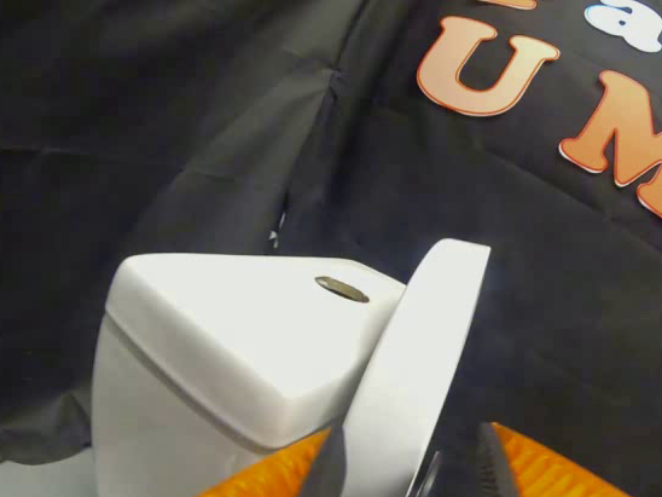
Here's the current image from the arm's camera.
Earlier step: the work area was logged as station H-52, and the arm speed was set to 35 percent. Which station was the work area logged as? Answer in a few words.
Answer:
station H-52
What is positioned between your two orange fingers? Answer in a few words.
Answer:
a raised white toilet lid
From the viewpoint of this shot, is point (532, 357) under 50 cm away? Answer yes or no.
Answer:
No
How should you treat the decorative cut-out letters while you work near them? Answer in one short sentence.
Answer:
Keep your arm and fingers clear so you don't knock or tear them.
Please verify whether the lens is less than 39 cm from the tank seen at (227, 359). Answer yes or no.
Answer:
Yes
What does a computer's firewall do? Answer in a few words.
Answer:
filters network traffic
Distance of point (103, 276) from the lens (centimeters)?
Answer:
About 86.2 cm
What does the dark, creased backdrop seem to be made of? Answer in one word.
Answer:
Fabric
